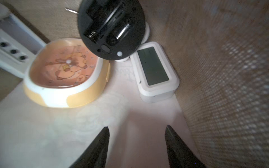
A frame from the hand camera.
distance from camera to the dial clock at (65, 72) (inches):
5.3
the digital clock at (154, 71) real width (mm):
57
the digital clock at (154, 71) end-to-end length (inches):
3.5
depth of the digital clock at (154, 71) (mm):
137
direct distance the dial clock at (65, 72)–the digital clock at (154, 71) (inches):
5.0
